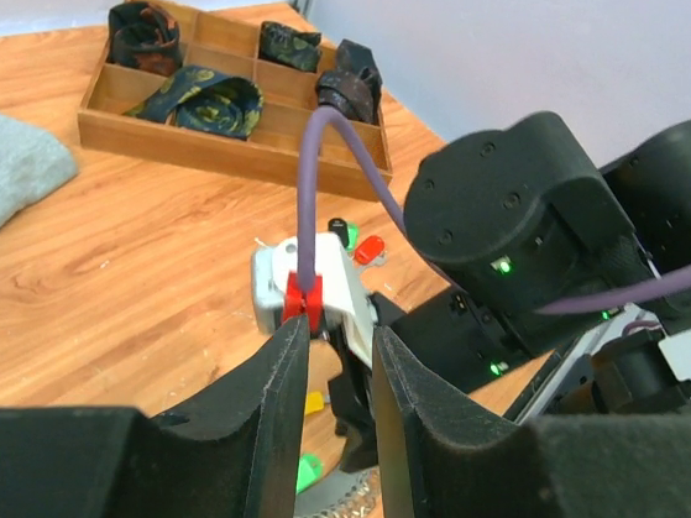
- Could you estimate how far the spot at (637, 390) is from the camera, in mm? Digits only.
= 391
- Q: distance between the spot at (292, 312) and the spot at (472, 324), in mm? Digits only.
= 93
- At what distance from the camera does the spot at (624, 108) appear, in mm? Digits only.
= 628
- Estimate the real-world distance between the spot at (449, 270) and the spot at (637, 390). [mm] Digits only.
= 309
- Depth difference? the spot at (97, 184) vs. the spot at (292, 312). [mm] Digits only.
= 292
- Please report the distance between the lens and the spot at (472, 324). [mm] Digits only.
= 237
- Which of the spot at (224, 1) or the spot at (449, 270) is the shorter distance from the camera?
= spot at (449, 270)
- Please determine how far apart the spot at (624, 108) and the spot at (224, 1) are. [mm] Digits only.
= 620
